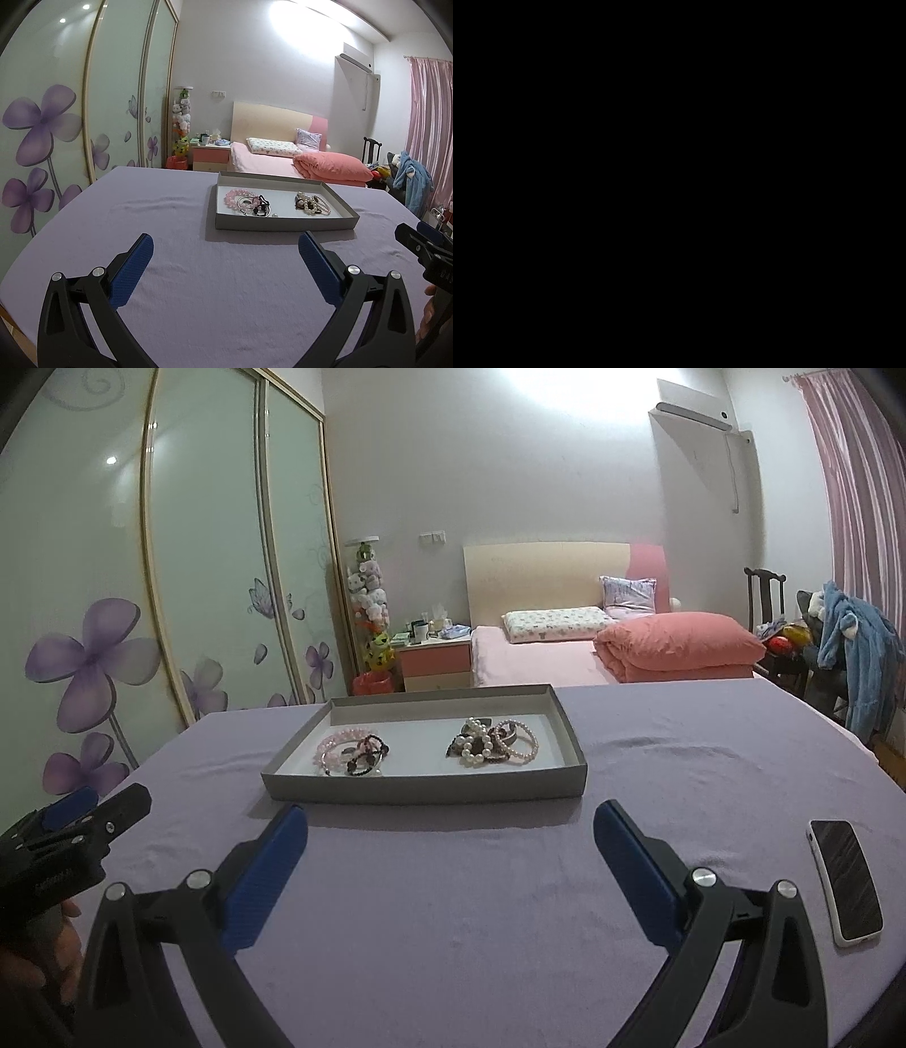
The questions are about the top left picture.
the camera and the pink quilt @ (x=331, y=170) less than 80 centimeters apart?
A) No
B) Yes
A
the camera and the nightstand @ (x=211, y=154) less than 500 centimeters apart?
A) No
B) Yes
B
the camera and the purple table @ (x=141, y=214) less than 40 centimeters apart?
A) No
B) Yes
B
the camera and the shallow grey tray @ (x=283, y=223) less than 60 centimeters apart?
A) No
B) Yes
B
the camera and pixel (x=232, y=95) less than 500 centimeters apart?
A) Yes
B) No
A
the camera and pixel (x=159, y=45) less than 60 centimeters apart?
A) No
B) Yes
A
